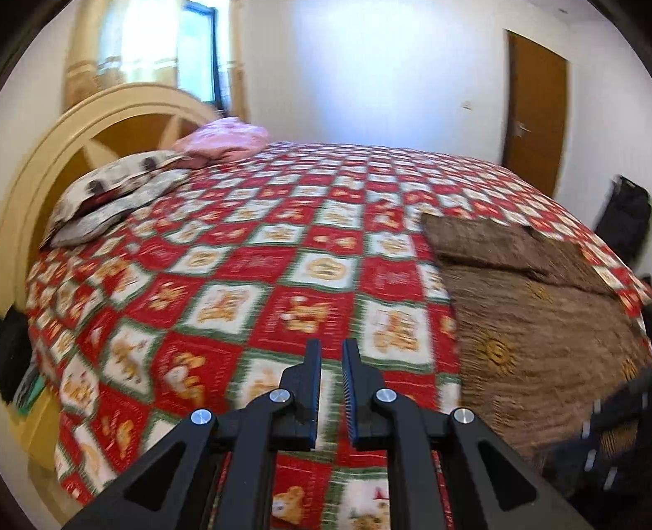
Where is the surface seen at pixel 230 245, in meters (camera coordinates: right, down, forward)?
(-0.156, -0.033, 0.396)

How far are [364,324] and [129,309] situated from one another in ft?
0.969

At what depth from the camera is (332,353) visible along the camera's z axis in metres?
0.224

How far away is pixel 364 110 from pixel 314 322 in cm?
238.7

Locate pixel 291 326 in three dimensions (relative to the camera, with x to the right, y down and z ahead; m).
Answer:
(-0.035, 0.061, 0.250)

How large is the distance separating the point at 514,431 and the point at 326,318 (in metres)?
0.227

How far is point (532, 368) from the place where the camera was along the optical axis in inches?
7.73

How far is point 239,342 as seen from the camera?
229 millimetres

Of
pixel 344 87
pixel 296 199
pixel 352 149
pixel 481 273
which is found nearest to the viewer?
pixel 481 273

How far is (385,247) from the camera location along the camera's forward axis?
1.321 feet

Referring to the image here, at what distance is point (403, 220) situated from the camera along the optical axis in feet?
1.625

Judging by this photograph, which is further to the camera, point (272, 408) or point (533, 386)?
point (533, 386)

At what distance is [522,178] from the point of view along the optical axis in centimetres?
201.6

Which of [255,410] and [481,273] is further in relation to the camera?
[481,273]

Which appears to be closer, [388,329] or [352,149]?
[388,329]

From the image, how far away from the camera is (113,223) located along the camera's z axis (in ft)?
1.685

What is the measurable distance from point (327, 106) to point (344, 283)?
7.675 feet

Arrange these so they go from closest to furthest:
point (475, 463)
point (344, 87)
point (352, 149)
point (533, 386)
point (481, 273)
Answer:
point (475, 463) < point (533, 386) < point (481, 273) < point (352, 149) < point (344, 87)

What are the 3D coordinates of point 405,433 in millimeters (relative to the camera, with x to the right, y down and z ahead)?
(23, 47, 58)

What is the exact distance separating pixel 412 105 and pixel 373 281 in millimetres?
2371

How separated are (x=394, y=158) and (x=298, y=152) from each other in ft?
1.568

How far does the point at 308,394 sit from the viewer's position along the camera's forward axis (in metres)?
0.080

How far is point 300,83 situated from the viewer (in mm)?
1969
